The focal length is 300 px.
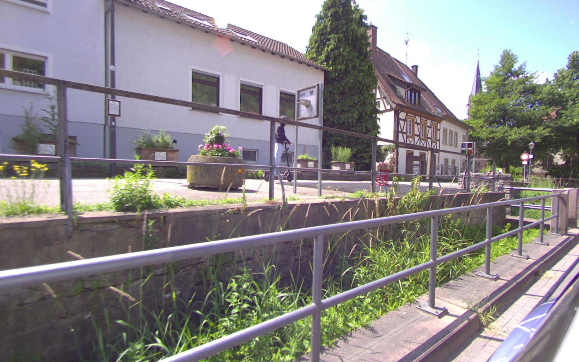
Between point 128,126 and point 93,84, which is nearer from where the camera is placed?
point 93,84

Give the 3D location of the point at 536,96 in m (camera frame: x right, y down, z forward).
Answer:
(27.65, -8.61, 33.04)

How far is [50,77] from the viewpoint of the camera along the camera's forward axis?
216cm

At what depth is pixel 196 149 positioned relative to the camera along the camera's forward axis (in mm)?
13879

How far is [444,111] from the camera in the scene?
1101 inches

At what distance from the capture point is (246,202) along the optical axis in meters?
3.13

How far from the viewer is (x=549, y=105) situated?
33322mm

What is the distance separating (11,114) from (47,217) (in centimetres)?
1072

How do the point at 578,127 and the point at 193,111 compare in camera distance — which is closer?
the point at 193,111

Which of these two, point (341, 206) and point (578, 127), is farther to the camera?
point (578, 127)

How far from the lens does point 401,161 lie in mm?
23219

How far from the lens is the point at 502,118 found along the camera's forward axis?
35306mm

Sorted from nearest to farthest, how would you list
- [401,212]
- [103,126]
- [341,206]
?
1. [341,206]
2. [401,212]
3. [103,126]

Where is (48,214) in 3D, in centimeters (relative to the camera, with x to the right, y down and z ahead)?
(-177, 26, 224)

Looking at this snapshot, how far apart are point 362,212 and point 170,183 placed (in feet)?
12.1

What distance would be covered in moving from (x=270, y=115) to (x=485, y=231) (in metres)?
6.23

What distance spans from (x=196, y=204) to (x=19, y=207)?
134cm

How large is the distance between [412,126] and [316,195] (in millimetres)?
21983

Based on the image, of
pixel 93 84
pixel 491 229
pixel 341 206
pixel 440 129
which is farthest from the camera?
pixel 440 129

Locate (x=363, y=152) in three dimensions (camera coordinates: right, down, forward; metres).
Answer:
(5.04, -1.58, 19.49)

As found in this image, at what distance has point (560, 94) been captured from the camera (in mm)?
35112

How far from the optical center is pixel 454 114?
3451cm

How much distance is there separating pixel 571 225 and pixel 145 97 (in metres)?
11.2
